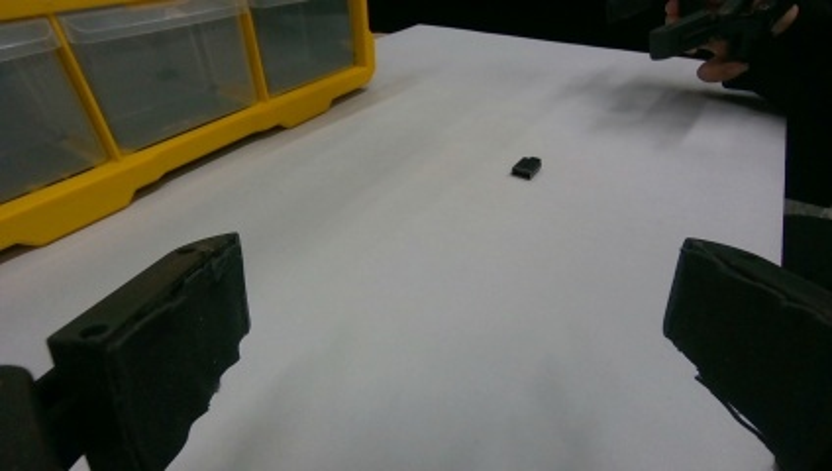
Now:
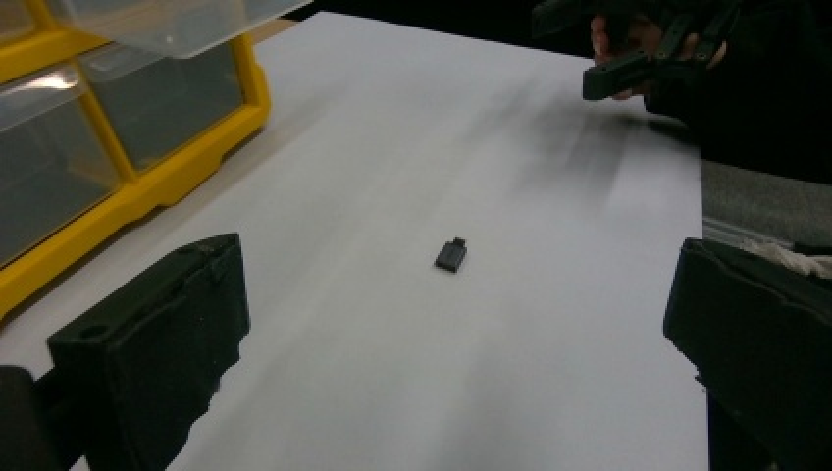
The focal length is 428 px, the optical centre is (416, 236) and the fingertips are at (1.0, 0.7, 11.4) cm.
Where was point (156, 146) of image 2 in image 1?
[285, 78]
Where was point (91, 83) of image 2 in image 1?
[251, 7]
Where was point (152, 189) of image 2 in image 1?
[277, 108]
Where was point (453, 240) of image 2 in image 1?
[530, 158]
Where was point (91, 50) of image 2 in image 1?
out of view
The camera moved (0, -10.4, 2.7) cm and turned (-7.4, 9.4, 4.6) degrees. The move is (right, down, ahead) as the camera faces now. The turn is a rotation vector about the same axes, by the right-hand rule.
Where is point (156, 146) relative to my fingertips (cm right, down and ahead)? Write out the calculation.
In image 1: (285, 78)
Lens distortion: small
Without the rotation = (285, 78) rotated by (7.4, -9.4, -4.6) degrees = (176, 13)
Shift in y = 13 - 146 = -133 px
Pixels from centre = 13 - 236 = -223 px
Depth = (focal length * move down - pixels from centre * move ahead) / shift = (428 * (-10.4) - (-223) * 2.7) / (-133) = (-4451.2 - (-602.1)) / (-133) = -3849.1 / (-133) = 28.9 cm
Right of the camera ≈ -17.8 cm
Down from the camera ≈ -6.1 cm
From the fingertips = (right, down, depth) - fingertips = (-17.8, -6.1, 28.9) - (1.0, 0.7, 11.4) = (-18.8, -6.8, 17.5) cm
If I closed now, would that point be between the fingertips? no
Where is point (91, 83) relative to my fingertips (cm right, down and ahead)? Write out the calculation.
In image 1: (251, 7)
Lens distortion: small
Without the rotation = (251, 7) rotated by (7.4, -9.4, -4.6) degrees = (120, -76)
Shift in y = -76 - 83 = -159 px
Pixels from centre = -76 - 236 = -312 px
Depth = (focal length * move down - pixels from centre * move ahead) / shift = (428 * (-10.4) - (-312) * 2.7) / (-159) = (-4451.2 - (-842.4)) / (-159) = -3608.8 / (-159) = 22.7 cm
Right of the camera ≈ -17.5 cm
Down from the camera ≈ -8.2 cm
From the fingertips = (right, down, depth) - fingertips = (-17.5, -8.2, 22.7) - (1.0, 0.7, 11.4) = (-18.5, -8.9, 11.3) cm
If I closed now, would that point be between the fingertips? no
